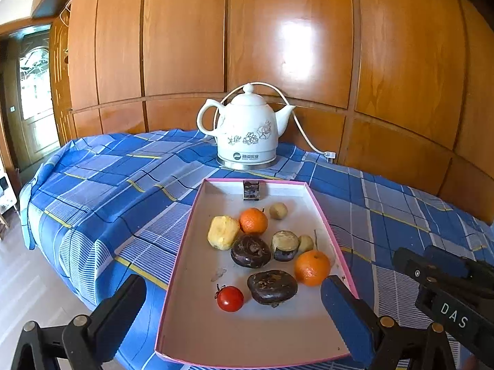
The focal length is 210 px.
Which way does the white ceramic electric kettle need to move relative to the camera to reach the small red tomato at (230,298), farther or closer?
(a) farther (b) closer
b

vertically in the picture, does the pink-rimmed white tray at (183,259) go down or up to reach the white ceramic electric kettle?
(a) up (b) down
a

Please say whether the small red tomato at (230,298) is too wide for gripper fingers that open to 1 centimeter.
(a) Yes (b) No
a

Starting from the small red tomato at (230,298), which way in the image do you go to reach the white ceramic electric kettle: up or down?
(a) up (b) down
a

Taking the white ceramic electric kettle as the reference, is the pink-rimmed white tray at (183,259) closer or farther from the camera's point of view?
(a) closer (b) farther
a

